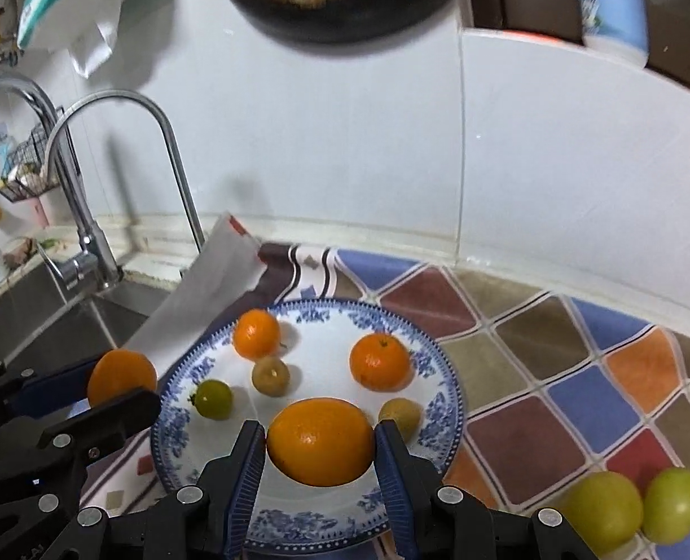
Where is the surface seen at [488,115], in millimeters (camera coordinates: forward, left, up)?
(234, -112, 131)

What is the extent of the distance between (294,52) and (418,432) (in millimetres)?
324

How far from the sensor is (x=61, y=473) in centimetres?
6.8

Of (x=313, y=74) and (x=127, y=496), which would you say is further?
(x=313, y=74)

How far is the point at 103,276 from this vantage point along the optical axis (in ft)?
1.49

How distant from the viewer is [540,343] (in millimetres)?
258

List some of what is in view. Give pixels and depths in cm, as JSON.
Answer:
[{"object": "blue-and-white plate", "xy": [443, 398], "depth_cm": 21.5}]

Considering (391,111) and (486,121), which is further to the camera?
(391,111)

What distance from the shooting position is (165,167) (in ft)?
1.36

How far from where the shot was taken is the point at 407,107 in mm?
259

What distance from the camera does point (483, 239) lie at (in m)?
0.29

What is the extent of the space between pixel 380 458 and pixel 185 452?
157mm

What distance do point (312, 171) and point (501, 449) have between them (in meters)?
0.29

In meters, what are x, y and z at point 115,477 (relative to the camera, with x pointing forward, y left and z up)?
(0.176, 0.162, -0.134)

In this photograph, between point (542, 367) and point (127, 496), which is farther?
point (542, 367)

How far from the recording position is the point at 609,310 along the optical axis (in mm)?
232

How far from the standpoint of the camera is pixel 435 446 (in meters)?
0.18

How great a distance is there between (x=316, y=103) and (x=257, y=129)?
7.5 cm
